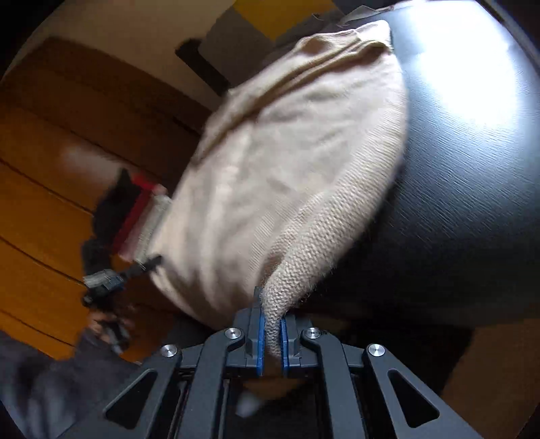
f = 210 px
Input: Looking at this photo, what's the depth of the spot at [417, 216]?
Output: 8.9 centimetres
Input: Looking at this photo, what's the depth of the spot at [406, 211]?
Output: 9.4 centimetres
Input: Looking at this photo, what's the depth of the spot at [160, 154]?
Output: 107.0 centimetres
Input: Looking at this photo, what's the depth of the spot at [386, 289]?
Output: 10.0 centimetres
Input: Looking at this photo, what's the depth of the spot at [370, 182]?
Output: 9.3 centimetres
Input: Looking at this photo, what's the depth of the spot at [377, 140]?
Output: 9.8 centimetres
